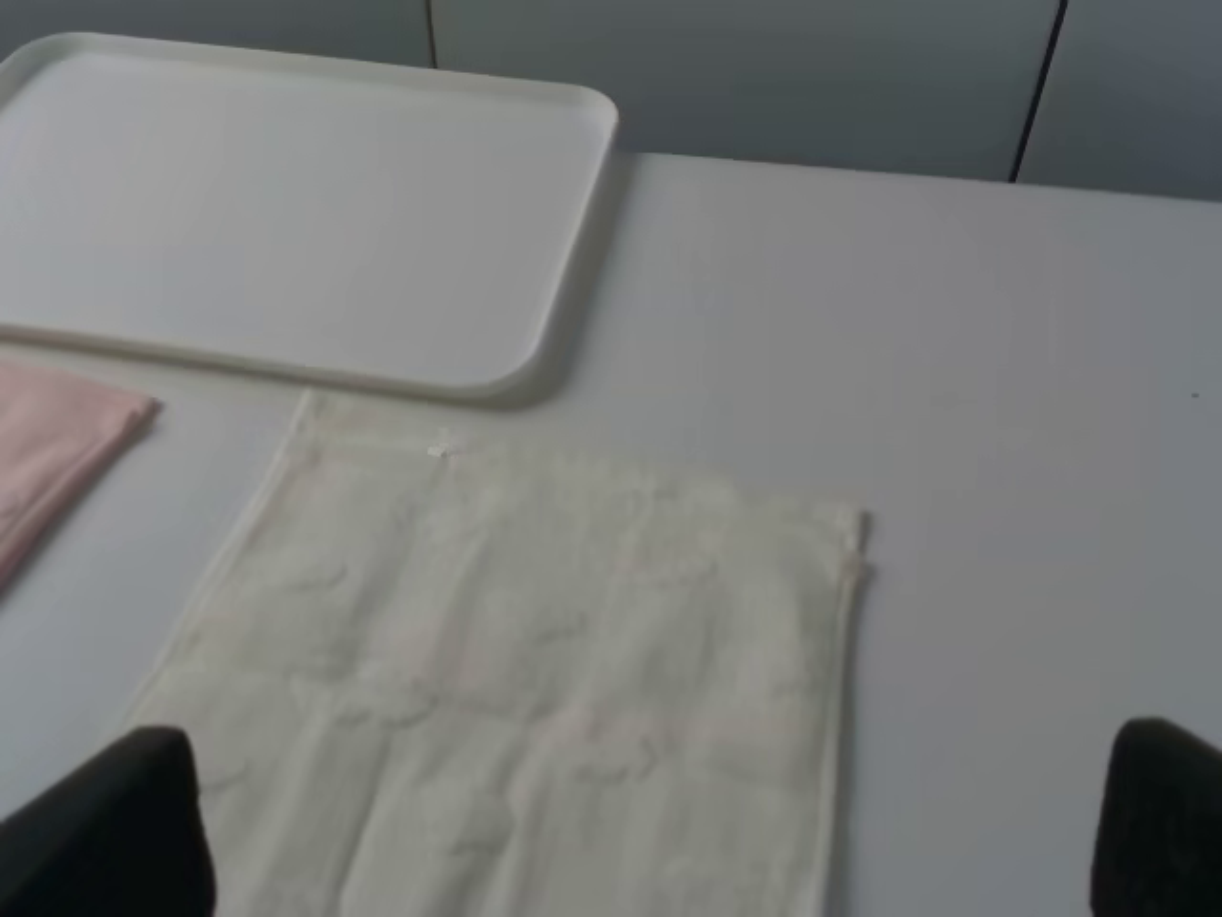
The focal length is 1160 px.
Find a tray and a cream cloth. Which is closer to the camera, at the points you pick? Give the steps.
Tray: pixel (287, 214), depth ≈ 61.3 cm
Cream cloth: pixel (478, 679), depth ≈ 42.5 cm
Comparison: 42.5 < 61.3
Closer to the camera: cream cloth
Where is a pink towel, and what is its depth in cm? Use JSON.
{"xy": [65, 425], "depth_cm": 50.9}
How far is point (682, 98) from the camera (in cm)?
75.1
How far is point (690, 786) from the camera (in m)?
0.40
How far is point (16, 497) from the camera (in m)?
0.48
